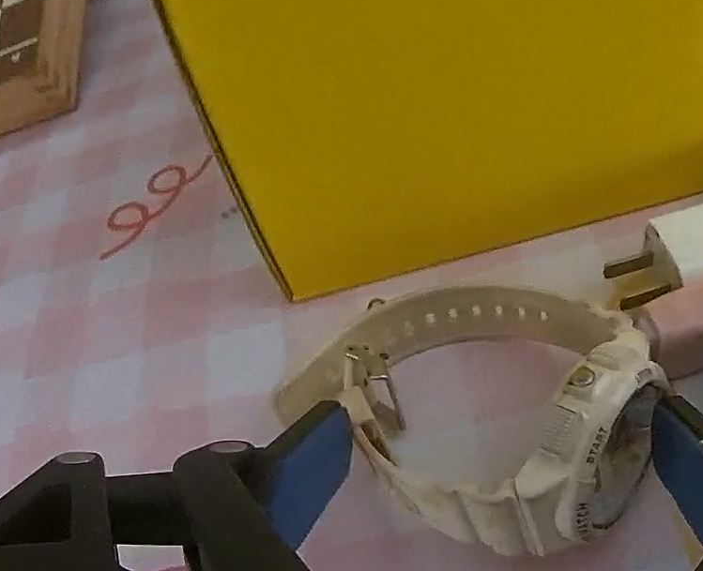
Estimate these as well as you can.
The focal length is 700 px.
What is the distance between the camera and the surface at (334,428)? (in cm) roughly 13.3cm
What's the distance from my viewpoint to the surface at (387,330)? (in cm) roughly 17.9cm
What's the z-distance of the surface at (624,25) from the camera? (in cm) roughly 16.2cm
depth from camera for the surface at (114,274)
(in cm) roughly 26.4cm
